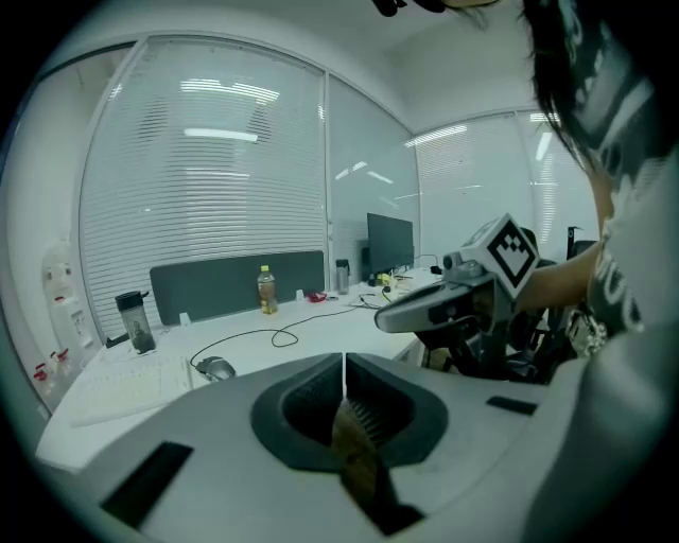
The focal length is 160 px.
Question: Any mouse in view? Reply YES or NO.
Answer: YES

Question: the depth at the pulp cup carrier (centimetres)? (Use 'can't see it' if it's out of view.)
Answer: can't see it

